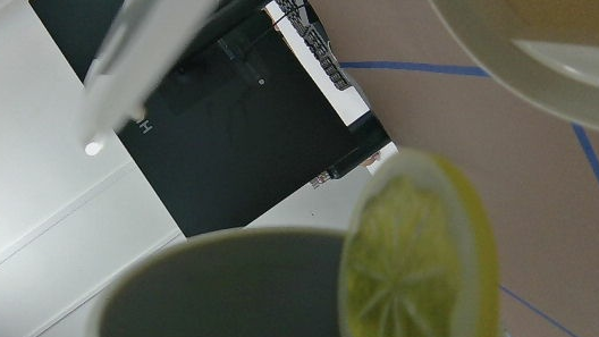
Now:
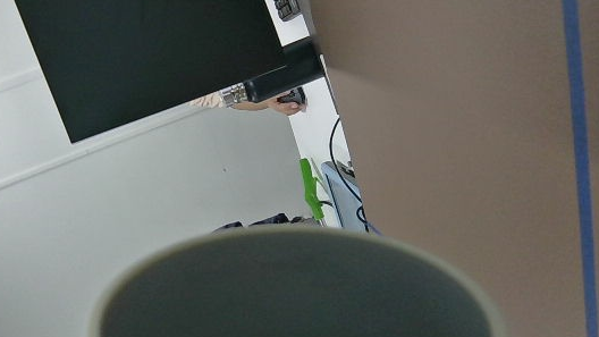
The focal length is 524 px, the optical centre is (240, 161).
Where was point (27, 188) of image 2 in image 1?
hidden
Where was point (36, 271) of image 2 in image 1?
out of view
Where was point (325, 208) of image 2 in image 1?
hidden
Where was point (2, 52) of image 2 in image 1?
[92, 159]
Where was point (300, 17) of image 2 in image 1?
[353, 88]
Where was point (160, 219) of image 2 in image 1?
hidden
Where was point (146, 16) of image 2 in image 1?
[234, 138]
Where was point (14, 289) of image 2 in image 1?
out of view
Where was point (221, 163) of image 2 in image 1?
[307, 211]
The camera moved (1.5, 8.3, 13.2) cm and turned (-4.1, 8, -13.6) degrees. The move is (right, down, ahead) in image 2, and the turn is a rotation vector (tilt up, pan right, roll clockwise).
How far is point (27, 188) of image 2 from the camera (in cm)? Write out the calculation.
Match in image 1: hidden, so can't triangulate
Depth: about 255.8 cm
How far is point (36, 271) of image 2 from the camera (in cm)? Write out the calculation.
Match in image 1: out of view, so can't triangulate
Depth: about 268.2 cm
